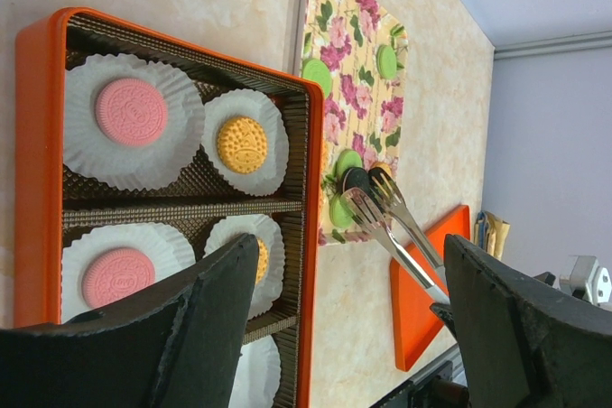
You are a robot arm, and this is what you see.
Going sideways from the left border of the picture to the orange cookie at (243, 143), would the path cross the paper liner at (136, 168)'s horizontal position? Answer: yes
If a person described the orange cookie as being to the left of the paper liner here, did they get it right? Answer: no
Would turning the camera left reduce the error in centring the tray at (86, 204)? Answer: yes
